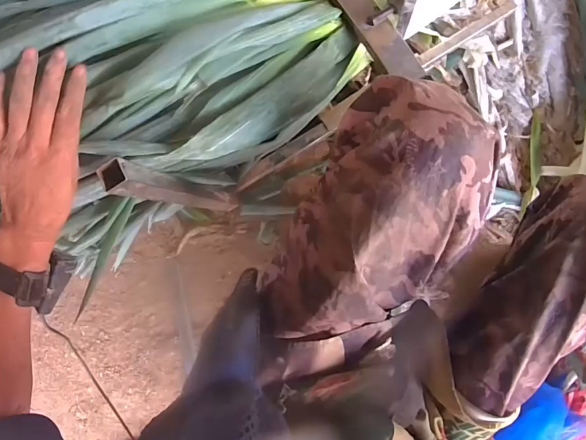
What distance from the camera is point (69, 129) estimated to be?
30.0 centimetres

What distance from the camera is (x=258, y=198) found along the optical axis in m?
0.797

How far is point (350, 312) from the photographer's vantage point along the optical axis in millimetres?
387

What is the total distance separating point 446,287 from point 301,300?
48.7 cm

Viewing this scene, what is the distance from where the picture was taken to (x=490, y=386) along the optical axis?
387 millimetres

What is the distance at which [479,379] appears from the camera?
1.304 ft

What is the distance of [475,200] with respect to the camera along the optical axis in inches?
13.23

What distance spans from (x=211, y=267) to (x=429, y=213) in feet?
1.846

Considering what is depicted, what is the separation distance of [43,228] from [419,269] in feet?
1.178

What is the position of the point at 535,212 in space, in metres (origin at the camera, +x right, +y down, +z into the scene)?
(0.314, 0.001, 0.454)

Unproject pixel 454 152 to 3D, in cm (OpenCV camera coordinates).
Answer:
(13.1, -4.9, 30.5)

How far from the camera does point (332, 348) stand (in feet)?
1.399

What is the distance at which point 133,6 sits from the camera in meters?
0.304

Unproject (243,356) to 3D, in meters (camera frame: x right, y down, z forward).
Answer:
(-0.037, 0.116, 0.330)

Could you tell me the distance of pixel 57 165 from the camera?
0.973ft

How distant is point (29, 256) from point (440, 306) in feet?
2.420
